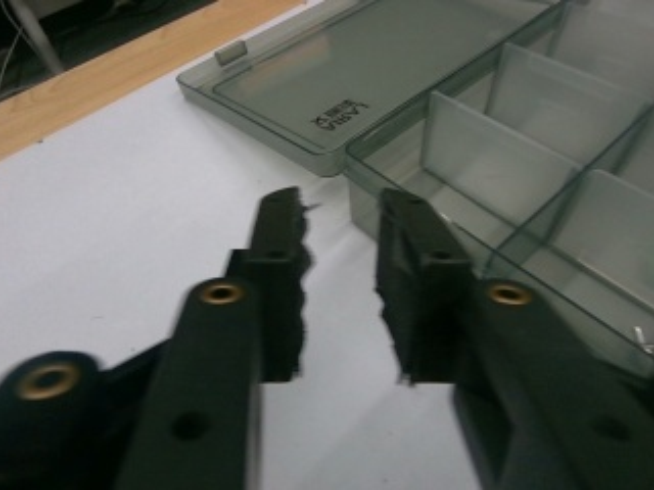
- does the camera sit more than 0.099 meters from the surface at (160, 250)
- yes
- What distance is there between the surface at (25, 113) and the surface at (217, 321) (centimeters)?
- ~31.2 centimeters
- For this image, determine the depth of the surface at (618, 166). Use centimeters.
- ~18.9 centimeters
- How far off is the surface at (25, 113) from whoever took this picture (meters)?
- ~0.294 meters
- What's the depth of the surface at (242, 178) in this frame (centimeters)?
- ~21.5 centimeters
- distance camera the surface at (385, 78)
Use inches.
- ~10.0 inches
